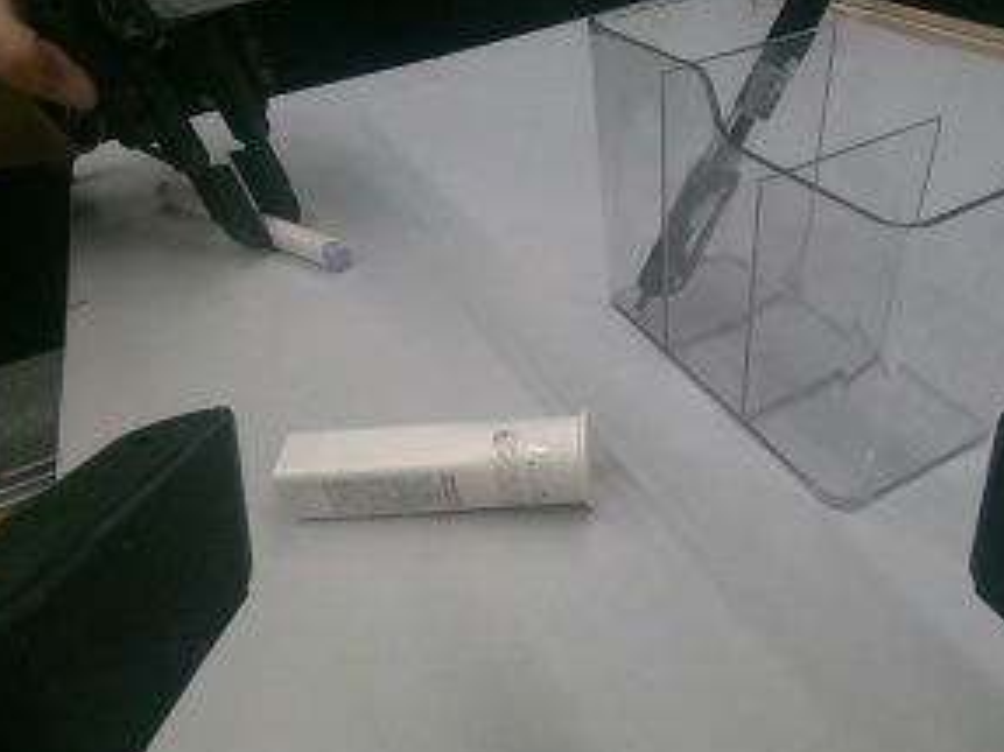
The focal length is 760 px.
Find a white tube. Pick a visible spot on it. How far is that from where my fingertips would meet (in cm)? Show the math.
Where the fingertips would meet: pixel (588, 428), depth ≈ 11.2 cm
White tube: pixel (397, 470), depth ≈ 20.6 cm
Ahead = object depth - fingertip depth = 20.6 - 11.2 = 9.4 cm
Right of the fingertips ≈ -4.4 cm
Down from the fingertips ≈ 1.7 cm
Distance = √(ahead² + right² + down²) = √(9.4² + (-4.4)² + 1.7²) = 10.5 cm
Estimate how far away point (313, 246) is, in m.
0.331
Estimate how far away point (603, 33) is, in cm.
21.8
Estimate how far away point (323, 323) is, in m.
0.301
